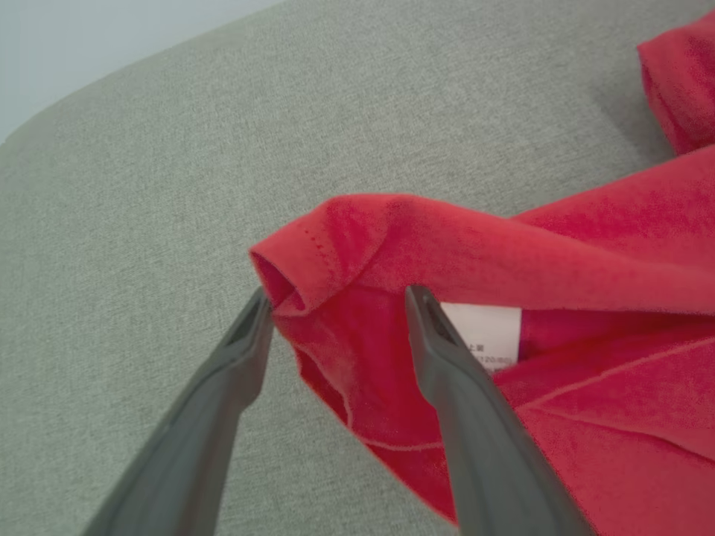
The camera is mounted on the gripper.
which one closer to camera, pixel (468, 151) or the white label at (484, 335)?
Answer: the white label at (484, 335)
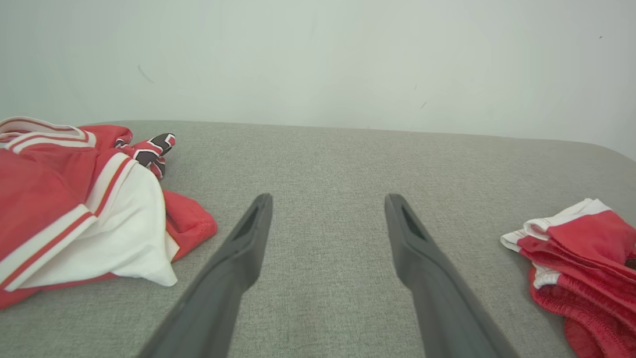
which one closer to camera, the garment at (593, 274) or pixel (144, 146)?
Answer: the garment at (593, 274)
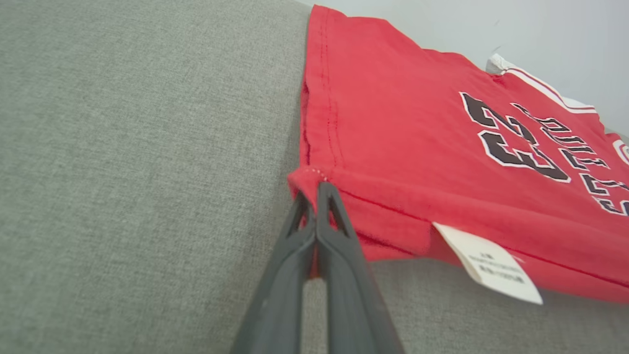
which one closer to camera, pixel (556, 152) or pixel (452, 345)?
Answer: pixel (452, 345)
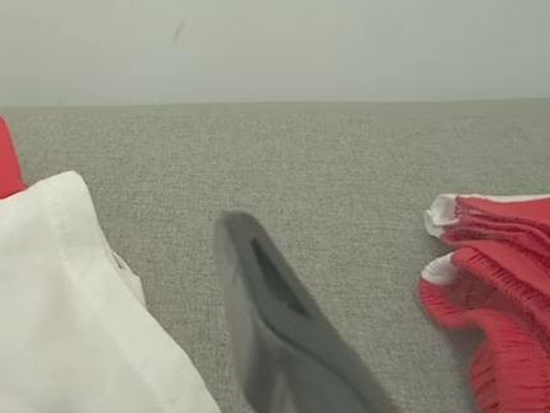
which one closer to camera, the white sleeve at (71, 374) or pixel (540, 128)?
Answer: the white sleeve at (71, 374)
